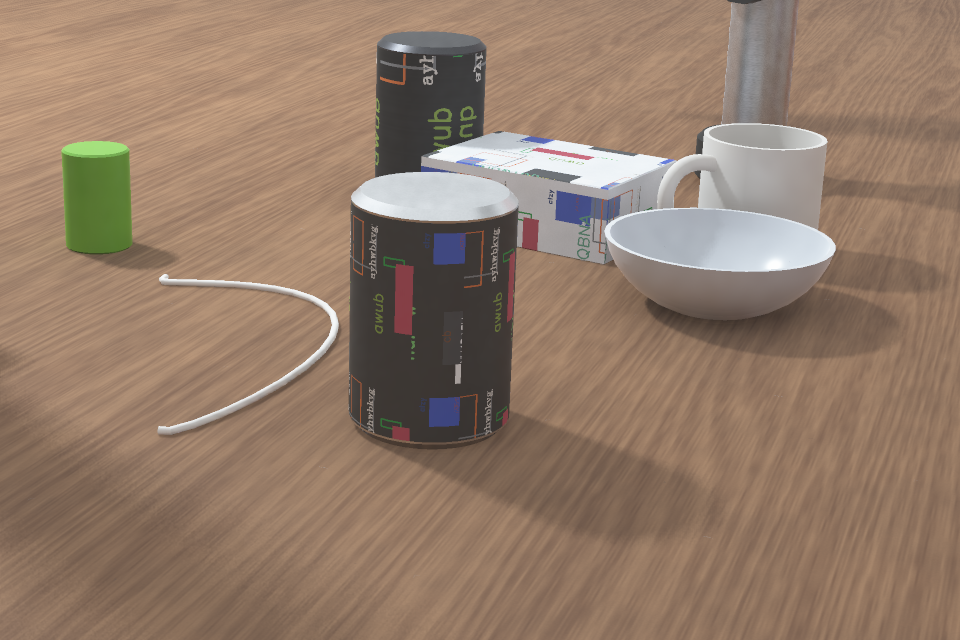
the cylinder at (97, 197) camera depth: 978 mm
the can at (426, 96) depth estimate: 1086 mm
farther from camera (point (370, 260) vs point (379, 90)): Point (379, 90)
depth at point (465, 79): 1091 mm
